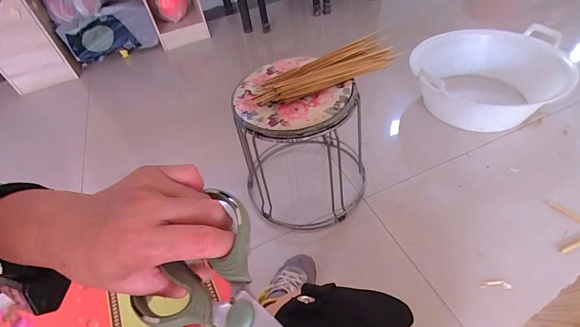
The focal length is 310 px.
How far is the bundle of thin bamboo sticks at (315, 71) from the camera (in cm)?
74.5
